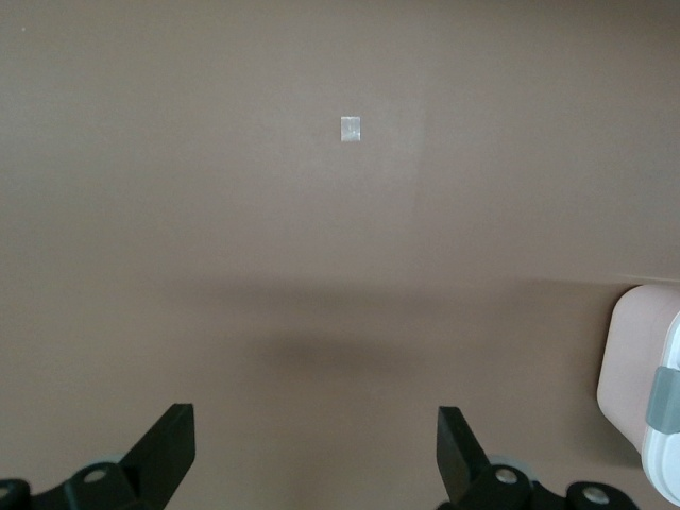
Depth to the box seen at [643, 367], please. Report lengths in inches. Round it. 17 in
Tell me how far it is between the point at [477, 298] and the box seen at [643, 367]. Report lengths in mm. 190 mm
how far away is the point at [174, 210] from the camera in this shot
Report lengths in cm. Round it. 52 cm
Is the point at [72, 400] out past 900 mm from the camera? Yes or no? No
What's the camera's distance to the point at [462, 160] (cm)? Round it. 51 cm
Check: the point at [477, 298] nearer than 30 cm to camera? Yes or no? No
